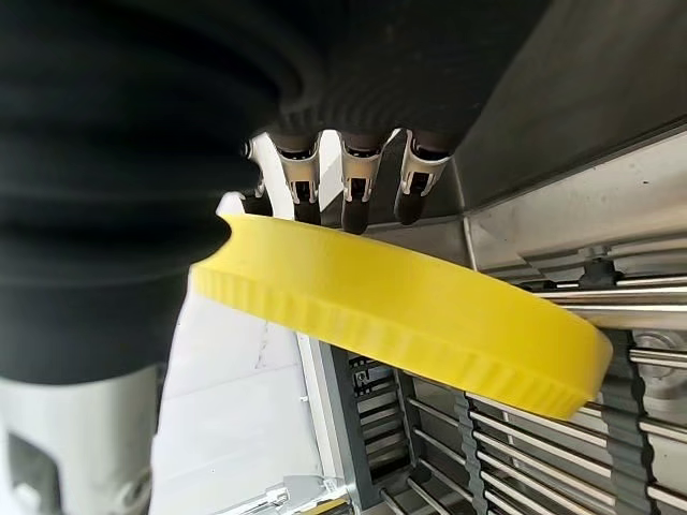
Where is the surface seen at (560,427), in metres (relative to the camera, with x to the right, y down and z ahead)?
(0.148, 0.097, 0.217)

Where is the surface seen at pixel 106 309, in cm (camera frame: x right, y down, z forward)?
(-3.3, 0.5, 5.1)

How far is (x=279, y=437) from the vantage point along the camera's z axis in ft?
1.62

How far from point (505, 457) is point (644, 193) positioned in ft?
0.68

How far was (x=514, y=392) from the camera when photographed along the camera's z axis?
0.12m

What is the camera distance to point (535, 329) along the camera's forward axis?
0.12m

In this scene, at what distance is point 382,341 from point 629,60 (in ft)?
0.54

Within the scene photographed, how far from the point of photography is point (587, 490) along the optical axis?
0.20 meters

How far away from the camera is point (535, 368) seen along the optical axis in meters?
0.12

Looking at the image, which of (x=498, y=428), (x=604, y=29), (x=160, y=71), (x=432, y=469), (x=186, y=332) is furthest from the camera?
(x=186, y=332)

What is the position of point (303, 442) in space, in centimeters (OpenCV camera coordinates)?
(-3.7, 24.9, 50.4)

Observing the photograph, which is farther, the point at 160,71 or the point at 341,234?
the point at 341,234

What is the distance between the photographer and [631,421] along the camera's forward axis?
168 mm

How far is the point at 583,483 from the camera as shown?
0.20m

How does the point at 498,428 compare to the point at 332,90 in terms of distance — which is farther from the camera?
the point at 498,428

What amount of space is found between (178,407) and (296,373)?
6.46 inches

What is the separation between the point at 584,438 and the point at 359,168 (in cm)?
20.7

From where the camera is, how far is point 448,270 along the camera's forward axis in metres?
0.12

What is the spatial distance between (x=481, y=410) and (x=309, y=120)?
0.939ft

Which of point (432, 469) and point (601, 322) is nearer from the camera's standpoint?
point (601, 322)

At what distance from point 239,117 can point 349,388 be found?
336mm

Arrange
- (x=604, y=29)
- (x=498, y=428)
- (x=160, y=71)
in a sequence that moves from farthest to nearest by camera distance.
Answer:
(x=498, y=428)
(x=604, y=29)
(x=160, y=71)

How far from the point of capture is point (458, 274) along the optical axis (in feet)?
0.38
